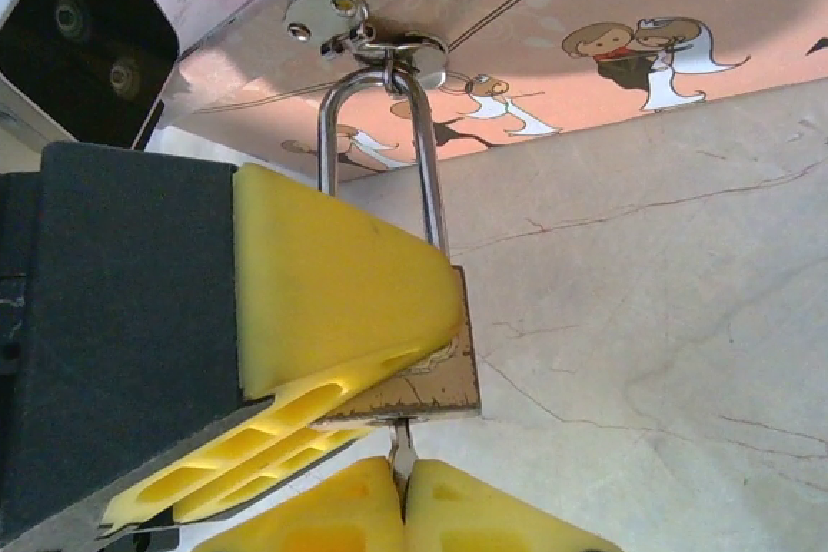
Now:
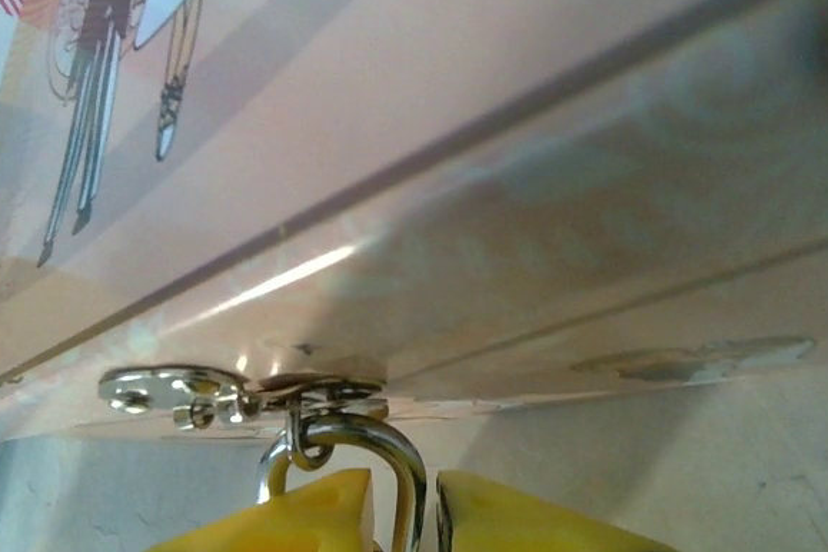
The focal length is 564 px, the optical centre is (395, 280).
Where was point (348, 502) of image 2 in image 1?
on the gripper
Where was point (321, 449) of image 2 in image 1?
on the gripper
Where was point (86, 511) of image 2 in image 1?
hidden
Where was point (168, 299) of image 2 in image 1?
out of view
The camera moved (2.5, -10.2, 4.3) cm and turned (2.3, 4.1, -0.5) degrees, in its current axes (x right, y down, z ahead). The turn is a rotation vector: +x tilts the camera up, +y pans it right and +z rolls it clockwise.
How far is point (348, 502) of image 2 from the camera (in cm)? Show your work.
Match in image 1: it moves with the camera, so can't triangulate
Estimated depth ≈ 7.6 cm
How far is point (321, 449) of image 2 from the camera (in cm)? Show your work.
Match in image 1: it moves with the camera, so can't triangulate
Estimated depth ≈ 8.9 cm
